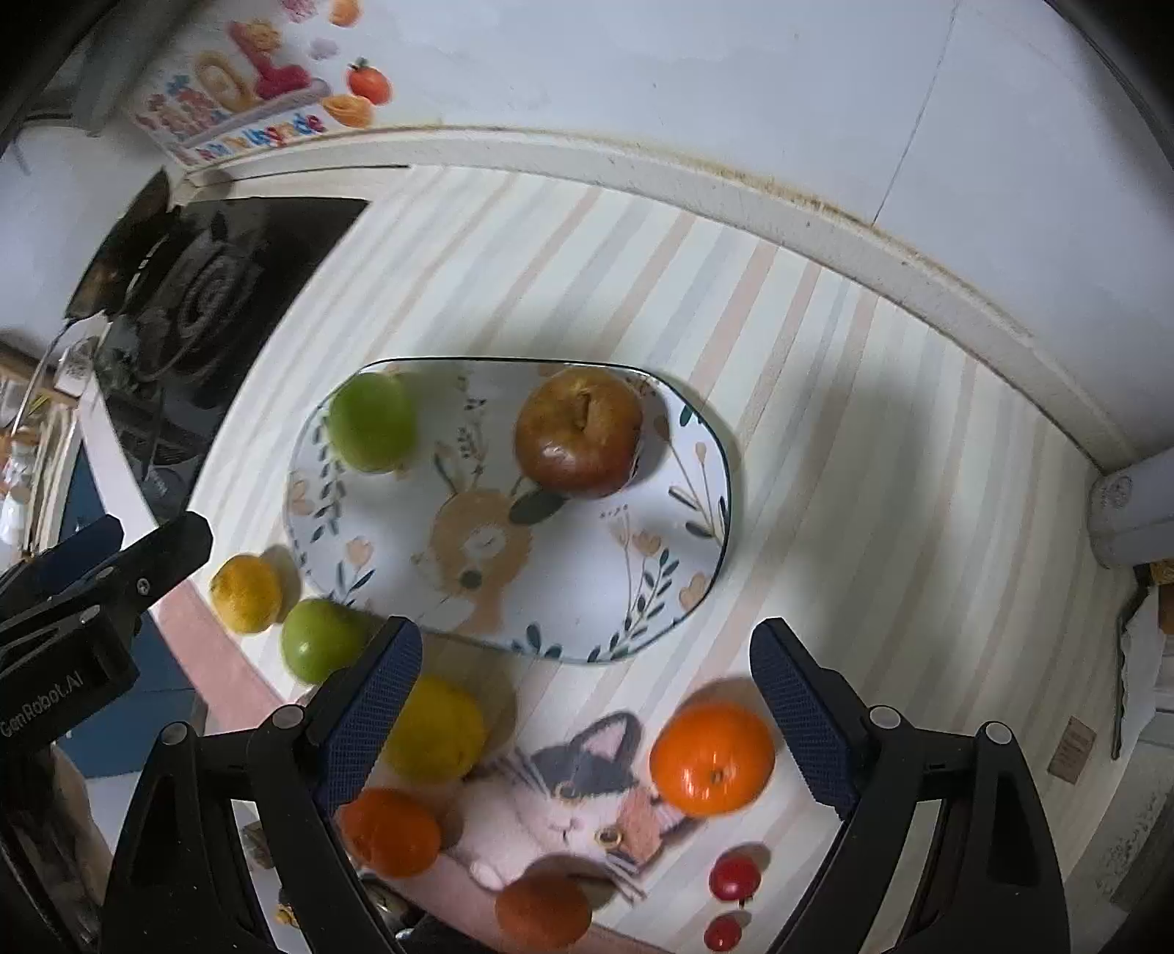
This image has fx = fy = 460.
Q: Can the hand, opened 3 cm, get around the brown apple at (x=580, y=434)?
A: no
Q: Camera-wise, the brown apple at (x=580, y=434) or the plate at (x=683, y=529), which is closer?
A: brown apple
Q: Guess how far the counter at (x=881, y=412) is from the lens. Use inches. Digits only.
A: 9.4
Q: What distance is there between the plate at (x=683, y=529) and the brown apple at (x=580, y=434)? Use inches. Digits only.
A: 3.0
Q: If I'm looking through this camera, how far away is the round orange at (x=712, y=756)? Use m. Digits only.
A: 0.179
